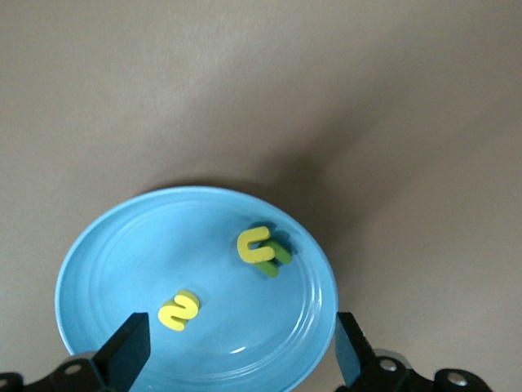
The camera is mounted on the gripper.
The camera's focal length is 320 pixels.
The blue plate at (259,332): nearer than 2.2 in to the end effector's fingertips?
No.

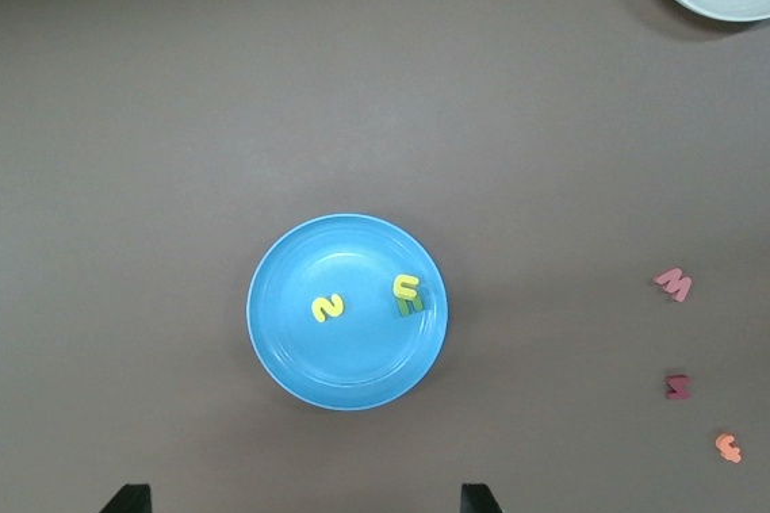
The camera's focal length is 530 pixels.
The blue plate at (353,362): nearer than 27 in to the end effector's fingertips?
Yes.

